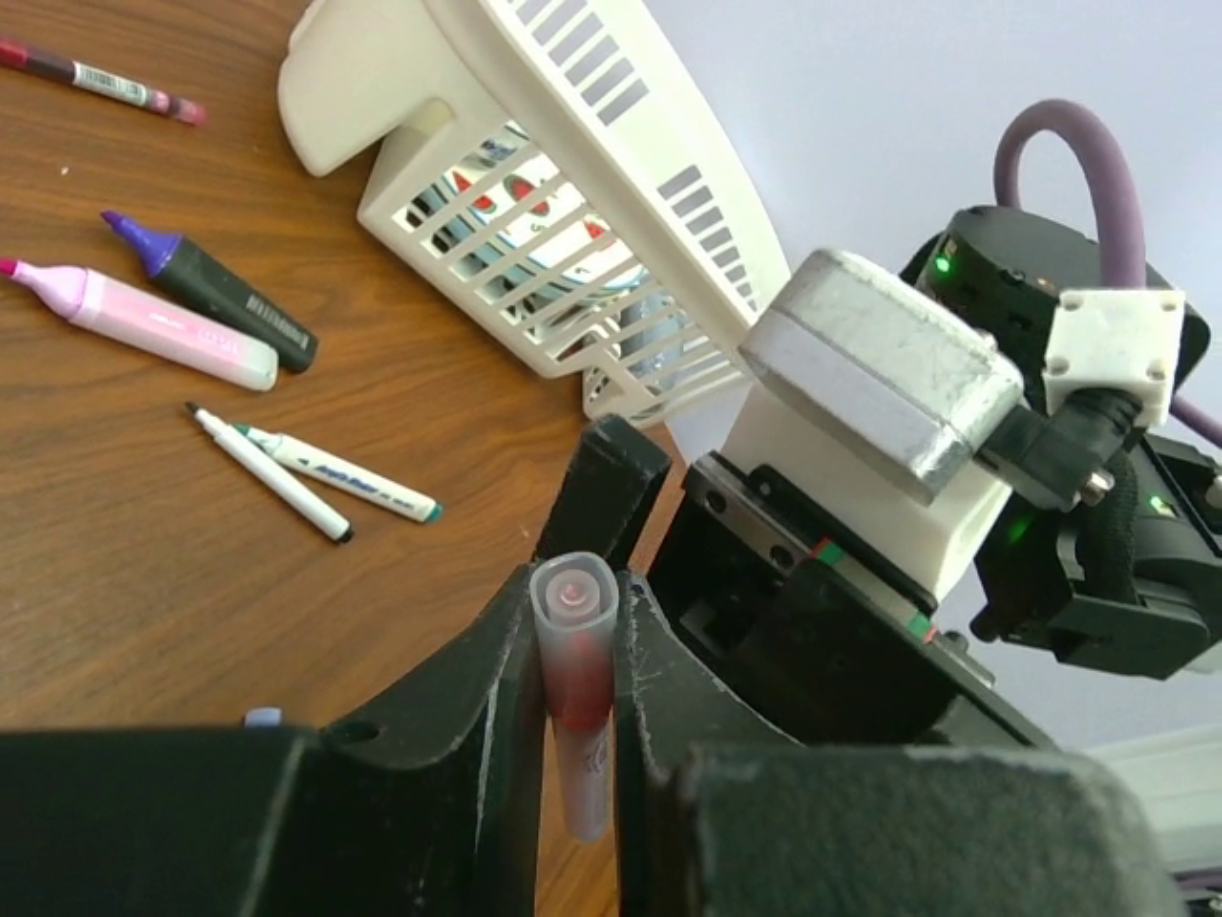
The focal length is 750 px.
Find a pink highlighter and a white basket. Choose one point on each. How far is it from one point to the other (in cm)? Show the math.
Pink highlighter: pixel (86, 297), depth ≈ 27.5 cm
White basket: pixel (558, 180), depth ≈ 40.1 cm
Difference in the image plane ≈ 18.9 cm
Depth difference = 40.1 - 27.5 = 12.6 cm
Total distance = √(difference in the image plane² + depth difference²) = √(18.9² + 12.6²) = 22.7 cm
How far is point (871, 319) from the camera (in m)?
0.125
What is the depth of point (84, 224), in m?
0.300
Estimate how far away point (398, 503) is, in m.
0.370
